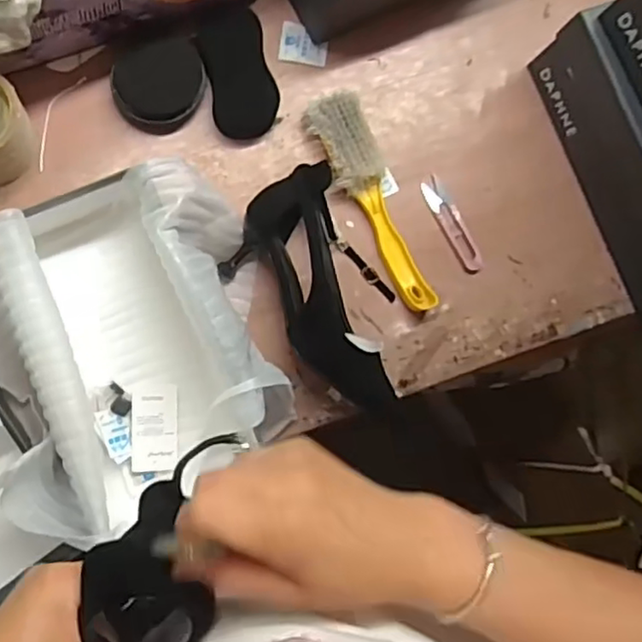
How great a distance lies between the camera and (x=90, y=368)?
1.868ft

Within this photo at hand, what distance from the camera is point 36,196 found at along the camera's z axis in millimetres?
588

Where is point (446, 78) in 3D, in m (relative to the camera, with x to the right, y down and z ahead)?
(0.121, -0.252, 0.687)

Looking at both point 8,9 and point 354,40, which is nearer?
point 8,9

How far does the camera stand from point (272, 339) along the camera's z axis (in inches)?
24.79

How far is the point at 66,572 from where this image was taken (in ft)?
1.046

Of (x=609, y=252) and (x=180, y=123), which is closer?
(x=180, y=123)

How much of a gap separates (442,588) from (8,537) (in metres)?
0.416

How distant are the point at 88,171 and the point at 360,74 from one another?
30.0cm

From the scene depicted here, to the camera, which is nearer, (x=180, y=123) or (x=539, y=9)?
(x=180, y=123)

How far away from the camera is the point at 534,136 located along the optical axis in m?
0.701

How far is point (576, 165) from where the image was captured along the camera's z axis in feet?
2.298

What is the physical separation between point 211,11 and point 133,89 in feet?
0.365

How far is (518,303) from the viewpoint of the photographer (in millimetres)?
678

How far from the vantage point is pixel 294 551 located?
0.302 m

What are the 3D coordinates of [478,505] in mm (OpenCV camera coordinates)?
(263, 329, 1261)

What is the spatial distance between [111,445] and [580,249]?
0.497 meters

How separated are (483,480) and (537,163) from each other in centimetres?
71.3

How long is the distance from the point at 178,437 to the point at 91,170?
0.283 meters

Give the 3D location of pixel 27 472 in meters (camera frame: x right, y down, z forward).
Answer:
(-0.242, 0.125, 0.487)

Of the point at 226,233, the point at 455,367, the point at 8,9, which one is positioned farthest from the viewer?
the point at 455,367

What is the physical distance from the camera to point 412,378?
65.5 cm

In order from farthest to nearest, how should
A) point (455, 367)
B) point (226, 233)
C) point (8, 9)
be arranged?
point (455, 367), point (226, 233), point (8, 9)
